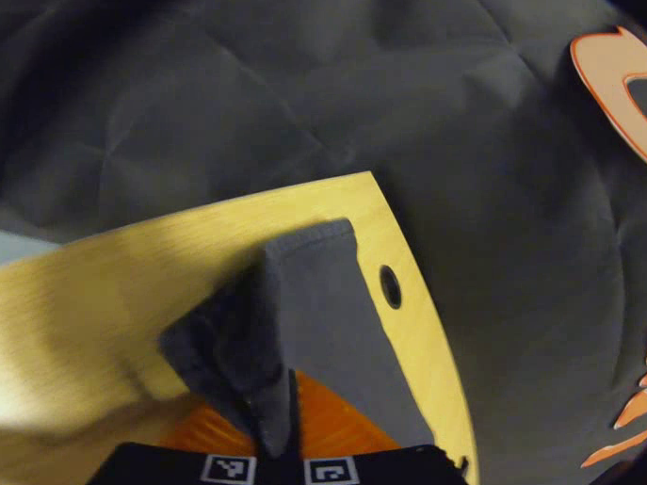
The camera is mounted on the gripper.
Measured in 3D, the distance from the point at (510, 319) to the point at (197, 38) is 72.9 cm.
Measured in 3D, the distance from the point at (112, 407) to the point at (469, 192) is 50.3 cm.
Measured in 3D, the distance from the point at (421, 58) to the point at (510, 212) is 30.1 cm.
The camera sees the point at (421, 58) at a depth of 37.7 cm.
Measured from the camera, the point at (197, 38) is 33.7 cm away.
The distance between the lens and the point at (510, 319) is 43.5 cm.
